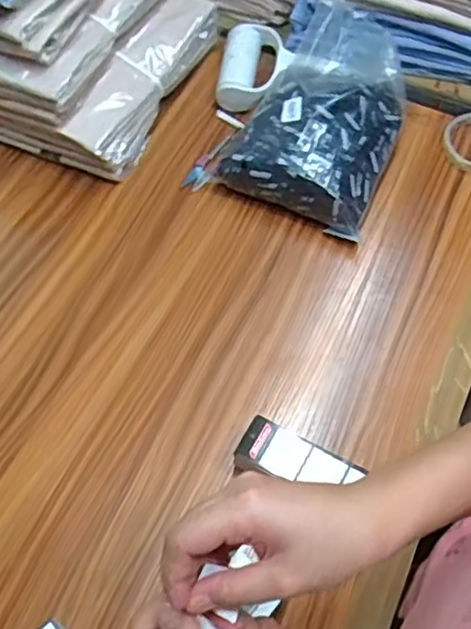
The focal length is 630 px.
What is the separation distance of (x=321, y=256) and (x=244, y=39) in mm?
310

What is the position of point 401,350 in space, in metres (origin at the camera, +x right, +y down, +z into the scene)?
(0.162, 0.035, 0.604)

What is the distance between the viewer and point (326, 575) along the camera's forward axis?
1.029ft

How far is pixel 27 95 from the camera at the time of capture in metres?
0.65

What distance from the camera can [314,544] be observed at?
315 millimetres

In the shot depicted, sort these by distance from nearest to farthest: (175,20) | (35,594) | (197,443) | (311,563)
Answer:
(311,563)
(35,594)
(197,443)
(175,20)

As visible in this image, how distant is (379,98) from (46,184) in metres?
0.39

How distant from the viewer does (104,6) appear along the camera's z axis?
0.71 metres

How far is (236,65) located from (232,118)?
0.06 meters

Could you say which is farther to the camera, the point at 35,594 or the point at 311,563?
the point at 35,594

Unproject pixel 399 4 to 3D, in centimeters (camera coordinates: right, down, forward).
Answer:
(18.7, -35.3, 70.9)

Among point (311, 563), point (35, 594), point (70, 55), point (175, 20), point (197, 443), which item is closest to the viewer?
point (311, 563)

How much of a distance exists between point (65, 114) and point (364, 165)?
1.022 feet

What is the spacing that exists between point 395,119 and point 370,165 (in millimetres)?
75

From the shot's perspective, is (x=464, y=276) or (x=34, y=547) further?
(x=464, y=276)

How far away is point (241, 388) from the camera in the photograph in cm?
59.2

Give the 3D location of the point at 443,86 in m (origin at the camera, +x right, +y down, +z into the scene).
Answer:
(0.256, -0.279, 0.760)

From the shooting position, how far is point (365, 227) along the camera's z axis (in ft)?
2.25

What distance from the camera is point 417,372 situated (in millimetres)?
592

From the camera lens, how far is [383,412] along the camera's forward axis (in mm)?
575

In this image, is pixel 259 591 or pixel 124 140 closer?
pixel 259 591

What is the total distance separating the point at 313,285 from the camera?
2.114 ft

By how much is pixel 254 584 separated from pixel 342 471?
7.91 inches
